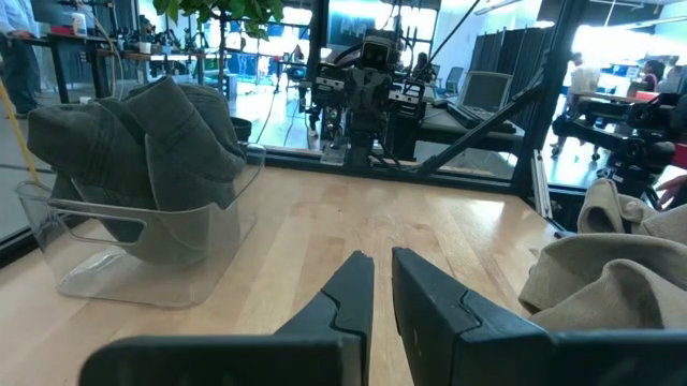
[request] please estimate depth for the point at 627,191
Answer in cm.
[reply] 76.5
[request] Distance of the point at 137,327 from the lens (cm)?
[reply] 30.1
[request] Which is the closer of the two, the point at 392,88 or the point at 134,367?
[reply] point at 134,367
[request] I want to know how far the point at 81,278 is from the camera. Answer in cm.
[reply] 35.0
[request] Let me know the depth of the point at 35,328. Answer in cm.
[reply] 28.8
